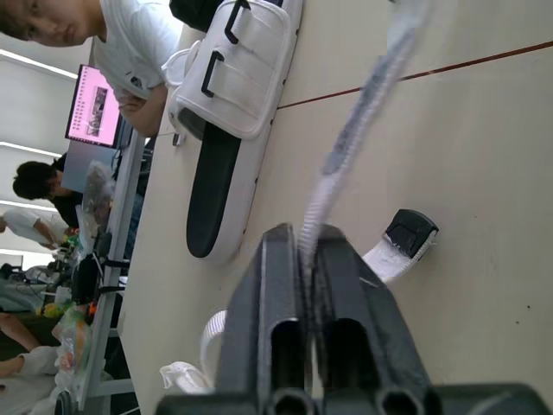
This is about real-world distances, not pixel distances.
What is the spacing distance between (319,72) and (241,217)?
0.125 metres

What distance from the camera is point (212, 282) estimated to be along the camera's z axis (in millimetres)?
315

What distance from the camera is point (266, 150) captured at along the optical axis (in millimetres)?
278

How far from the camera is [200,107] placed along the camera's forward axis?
264 mm

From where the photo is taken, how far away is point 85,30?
875mm

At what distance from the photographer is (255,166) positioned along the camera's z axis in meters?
0.277

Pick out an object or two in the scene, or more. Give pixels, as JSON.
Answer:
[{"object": "strap", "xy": [345, 142]}]

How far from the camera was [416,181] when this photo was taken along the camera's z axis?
15.1 centimetres

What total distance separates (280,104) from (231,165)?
64 millimetres

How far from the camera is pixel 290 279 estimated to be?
7.0cm

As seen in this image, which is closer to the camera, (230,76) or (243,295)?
(243,295)

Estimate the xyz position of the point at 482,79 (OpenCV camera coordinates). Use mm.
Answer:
(83, -54, 135)

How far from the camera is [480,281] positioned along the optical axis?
121mm

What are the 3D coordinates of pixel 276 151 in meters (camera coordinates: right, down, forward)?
(-0.002, -0.046, 0.263)

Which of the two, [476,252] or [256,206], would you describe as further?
[256,206]

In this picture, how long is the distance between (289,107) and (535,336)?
0.209 metres

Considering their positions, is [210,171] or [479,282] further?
[210,171]

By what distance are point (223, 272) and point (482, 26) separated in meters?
0.248
